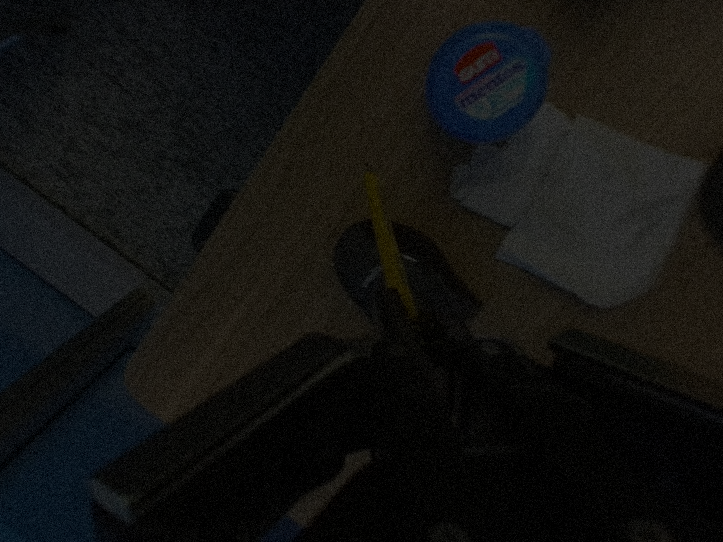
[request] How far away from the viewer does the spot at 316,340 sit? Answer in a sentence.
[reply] The estimated depth of the spot at 316,340 from the camera is 12.4 centimetres.
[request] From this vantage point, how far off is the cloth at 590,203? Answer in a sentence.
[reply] In camera coordinates, the cloth at 590,203 has a depth of 36.2 centimetres.
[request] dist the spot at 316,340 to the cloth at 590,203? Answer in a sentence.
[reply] The spot at 316,340 and the cloth at 590,203 are 29.0 centimetres apart.
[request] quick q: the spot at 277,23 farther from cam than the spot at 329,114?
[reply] yes
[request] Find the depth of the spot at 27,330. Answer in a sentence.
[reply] The photo places the spot at 27,330 at a depth of 117.4 centimetres.
